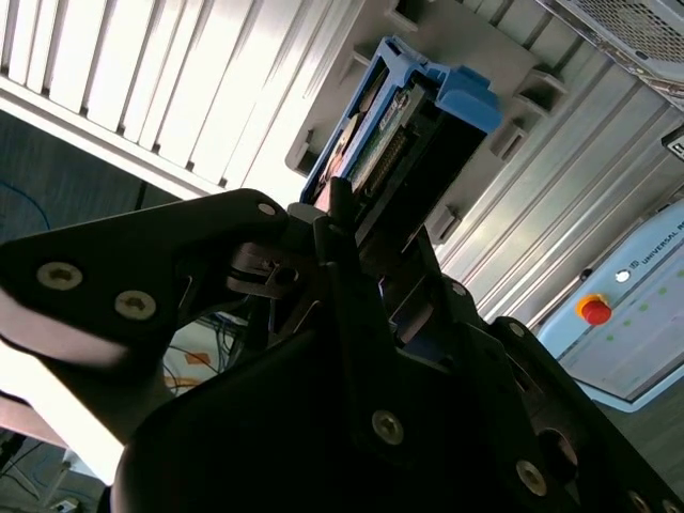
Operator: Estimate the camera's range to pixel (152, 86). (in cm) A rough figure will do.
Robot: 43cm
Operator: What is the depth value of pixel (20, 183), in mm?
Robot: 1372mm
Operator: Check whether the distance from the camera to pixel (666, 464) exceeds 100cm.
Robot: yes
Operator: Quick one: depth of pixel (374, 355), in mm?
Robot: 81mm
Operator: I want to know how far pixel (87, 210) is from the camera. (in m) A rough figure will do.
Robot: 1.41m
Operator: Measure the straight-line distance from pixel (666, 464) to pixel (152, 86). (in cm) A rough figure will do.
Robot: 287cm
